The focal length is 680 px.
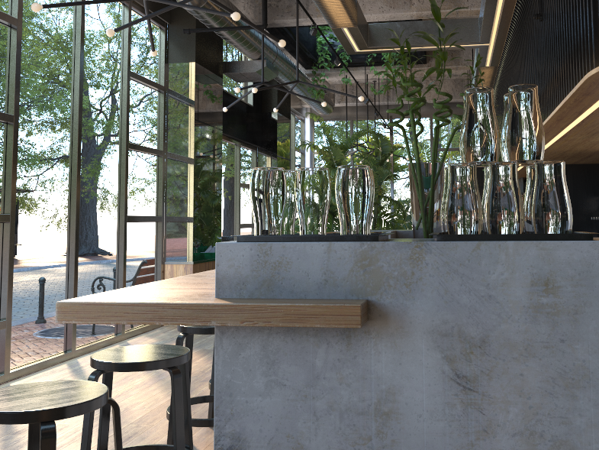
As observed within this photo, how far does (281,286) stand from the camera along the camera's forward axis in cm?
186

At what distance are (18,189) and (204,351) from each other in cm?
231

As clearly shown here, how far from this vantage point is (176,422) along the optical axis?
9.40ft

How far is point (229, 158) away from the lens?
36.6ft

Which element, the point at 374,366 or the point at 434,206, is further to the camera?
the point at 434,206

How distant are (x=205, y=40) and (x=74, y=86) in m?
2.61

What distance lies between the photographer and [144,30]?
8099 millimetres

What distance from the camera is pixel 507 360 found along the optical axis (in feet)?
5.66

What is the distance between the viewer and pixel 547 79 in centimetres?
529

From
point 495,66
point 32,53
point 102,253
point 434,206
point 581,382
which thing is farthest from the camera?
point 102,253

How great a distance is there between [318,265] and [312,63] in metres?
10.4

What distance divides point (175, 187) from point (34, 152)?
102 inches

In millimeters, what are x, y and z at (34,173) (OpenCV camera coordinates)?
(-2318, -464, 6101)

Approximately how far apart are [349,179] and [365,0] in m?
7.50

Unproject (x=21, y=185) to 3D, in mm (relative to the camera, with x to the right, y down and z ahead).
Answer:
(-2358, -347, 5934)

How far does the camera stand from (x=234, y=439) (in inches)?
74.4

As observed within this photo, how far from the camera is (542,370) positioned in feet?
5.60

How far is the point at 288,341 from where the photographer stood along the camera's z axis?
6.09 ft

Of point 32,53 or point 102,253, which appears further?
point 102,253

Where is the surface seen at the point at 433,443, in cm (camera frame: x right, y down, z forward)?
(35, 55, 177)

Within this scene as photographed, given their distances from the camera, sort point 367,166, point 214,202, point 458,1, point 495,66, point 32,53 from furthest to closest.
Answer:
point 214,202 > point 458,1 > point 32,53 > point 495,66 > point 367,166

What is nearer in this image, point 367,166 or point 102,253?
point 367,166

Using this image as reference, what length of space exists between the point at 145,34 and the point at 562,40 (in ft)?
17.3
